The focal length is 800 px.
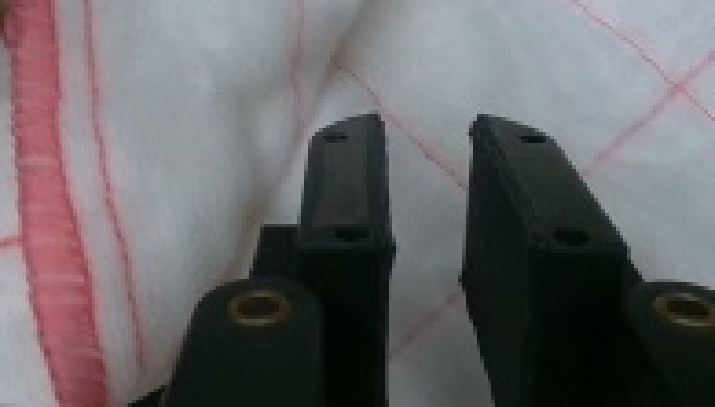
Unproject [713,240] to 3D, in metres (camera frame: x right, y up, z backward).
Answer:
(0.060, -0.006, -0.135)

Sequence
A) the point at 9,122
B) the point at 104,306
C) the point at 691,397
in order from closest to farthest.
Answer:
the point at 691,397 < the point at 104,306 < the point at 9,122

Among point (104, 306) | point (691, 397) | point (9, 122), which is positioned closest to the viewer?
point (691, 397)

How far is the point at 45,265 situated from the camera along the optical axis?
106 millimetres

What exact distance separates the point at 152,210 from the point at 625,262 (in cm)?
6.3

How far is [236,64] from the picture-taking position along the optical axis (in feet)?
0.395

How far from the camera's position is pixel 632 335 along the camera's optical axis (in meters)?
0.071

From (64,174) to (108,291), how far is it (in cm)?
2.2

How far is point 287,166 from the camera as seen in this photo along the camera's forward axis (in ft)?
0.378

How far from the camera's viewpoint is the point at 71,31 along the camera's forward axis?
0.119 meters

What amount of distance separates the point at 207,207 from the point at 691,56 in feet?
0.322

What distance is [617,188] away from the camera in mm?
138

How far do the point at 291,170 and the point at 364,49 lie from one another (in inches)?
1.62

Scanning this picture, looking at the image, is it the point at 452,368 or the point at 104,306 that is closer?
the point at 104,306

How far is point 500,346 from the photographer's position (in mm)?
88

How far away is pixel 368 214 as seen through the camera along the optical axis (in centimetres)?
7.9

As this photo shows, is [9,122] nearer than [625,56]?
Yes

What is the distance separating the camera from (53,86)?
0.115 meters

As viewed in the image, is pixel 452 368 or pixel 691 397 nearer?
pixel 691 397

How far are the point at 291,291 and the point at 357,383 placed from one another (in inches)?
0.40

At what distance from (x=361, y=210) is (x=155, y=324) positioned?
0.031 m

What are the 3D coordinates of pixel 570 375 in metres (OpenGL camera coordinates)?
(0.021, -0.017, -0.079)

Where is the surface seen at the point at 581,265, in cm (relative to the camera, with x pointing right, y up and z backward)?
(2.1, -0.6, -7.6)
